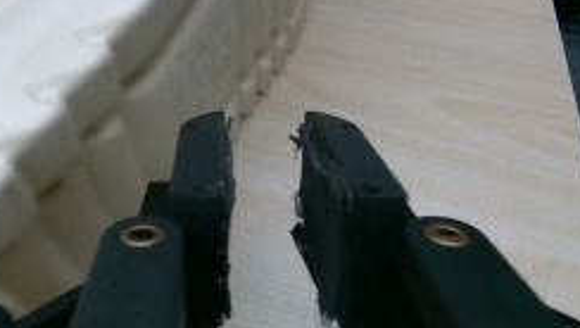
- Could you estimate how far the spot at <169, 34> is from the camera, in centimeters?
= 13.3
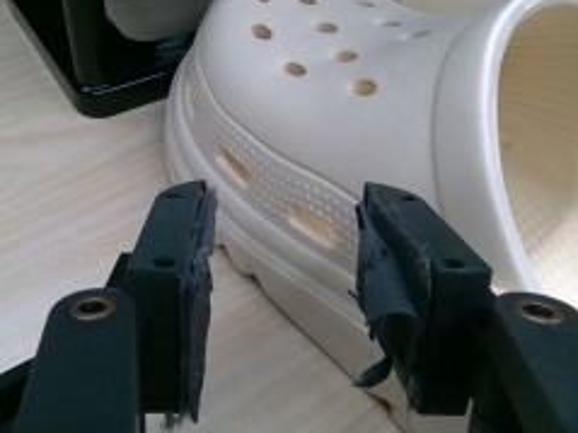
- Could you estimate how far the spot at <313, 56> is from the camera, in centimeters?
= 16.9
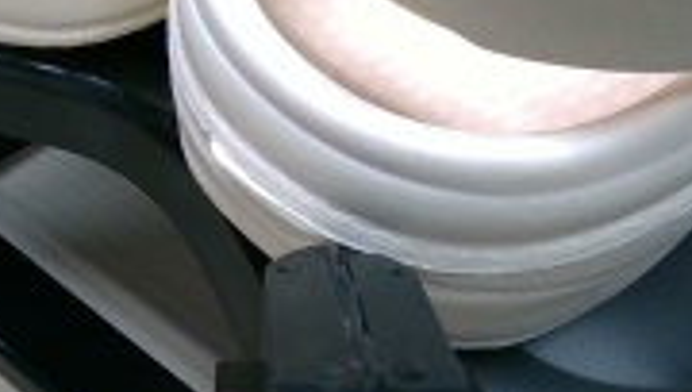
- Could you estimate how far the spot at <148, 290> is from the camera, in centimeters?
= 26.1
